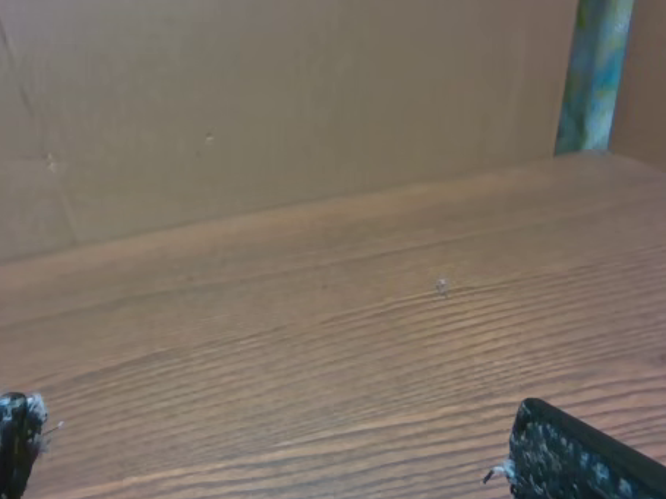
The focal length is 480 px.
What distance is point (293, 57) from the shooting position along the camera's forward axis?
1.834 feet

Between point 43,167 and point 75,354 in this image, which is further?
point 43,167

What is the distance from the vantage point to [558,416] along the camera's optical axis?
0.088 meters

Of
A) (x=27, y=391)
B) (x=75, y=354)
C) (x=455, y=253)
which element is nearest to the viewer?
(x=27, y=391)

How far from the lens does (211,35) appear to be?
1.719 ft

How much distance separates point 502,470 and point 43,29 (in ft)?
1.895

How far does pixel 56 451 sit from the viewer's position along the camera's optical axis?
30.4cm

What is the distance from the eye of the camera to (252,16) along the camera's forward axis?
0.527 meters

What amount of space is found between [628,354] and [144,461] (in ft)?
1.113

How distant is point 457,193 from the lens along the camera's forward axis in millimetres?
630

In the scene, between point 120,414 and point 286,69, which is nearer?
point 120,414

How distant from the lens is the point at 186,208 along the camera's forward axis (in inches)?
23.86

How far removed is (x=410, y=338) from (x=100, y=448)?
0.240 m

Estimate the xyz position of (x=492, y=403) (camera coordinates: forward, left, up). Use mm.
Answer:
(324, -103, -101)

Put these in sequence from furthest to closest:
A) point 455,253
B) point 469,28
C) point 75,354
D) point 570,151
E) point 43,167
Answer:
1. point 570,151
2. point 469,28
3. point 43,167
4. point 455,253
5. point 75,354

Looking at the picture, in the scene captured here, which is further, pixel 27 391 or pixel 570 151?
pixel 570 151

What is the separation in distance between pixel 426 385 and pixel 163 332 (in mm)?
230

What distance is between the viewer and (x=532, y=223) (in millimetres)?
539

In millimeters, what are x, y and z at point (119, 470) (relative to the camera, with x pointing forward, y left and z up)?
(290, 137, -142)

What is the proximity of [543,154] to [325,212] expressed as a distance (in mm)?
334

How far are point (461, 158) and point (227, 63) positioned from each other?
0.341 m

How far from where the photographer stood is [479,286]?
442 mm

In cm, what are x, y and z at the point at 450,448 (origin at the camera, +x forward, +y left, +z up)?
(29.5, -7.0, -12.0)
